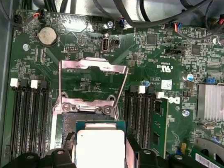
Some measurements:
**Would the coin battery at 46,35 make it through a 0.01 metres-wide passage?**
no

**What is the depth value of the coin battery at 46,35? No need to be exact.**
18 centimetres

